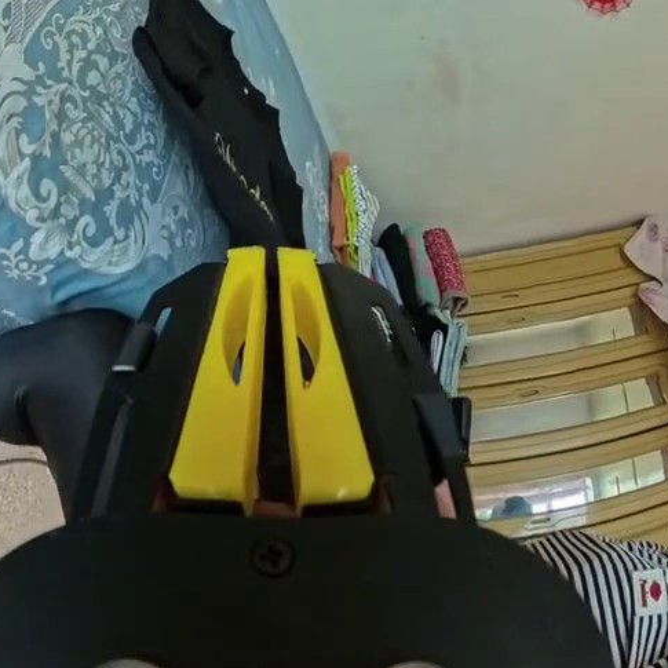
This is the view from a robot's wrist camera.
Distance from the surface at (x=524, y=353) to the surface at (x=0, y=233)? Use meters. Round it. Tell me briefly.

Estimated: 2.8 metres.

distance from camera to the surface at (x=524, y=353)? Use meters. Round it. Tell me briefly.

Close to 2.5 metres.

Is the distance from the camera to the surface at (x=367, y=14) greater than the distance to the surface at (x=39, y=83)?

yes

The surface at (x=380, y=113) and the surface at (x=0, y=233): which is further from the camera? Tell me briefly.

That would be the surface at (x=380, y=113).

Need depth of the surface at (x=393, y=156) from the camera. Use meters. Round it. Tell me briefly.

1.9 metres.

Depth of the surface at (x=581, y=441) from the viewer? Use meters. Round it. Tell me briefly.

Around 2.2 metres.

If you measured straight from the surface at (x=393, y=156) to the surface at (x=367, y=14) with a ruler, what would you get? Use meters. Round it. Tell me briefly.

Around 0.8 metres, point to point.

